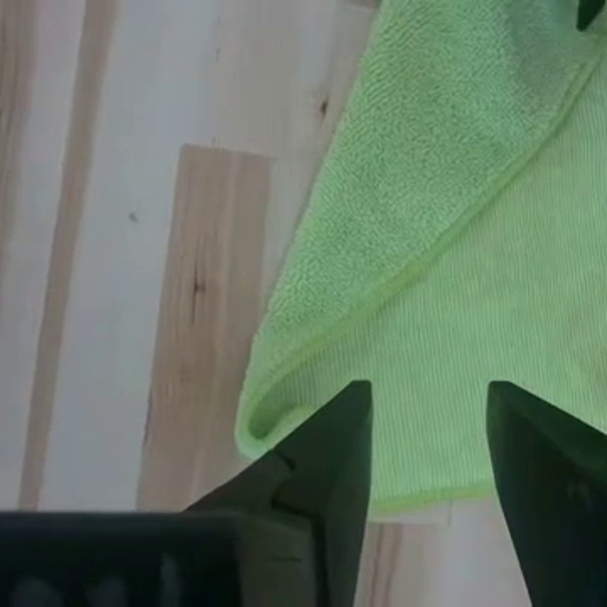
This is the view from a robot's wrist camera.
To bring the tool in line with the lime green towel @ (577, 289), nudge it right.
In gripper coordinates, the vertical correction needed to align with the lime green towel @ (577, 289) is 2.6 cm down.
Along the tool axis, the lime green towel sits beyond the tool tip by 14.9 cm.
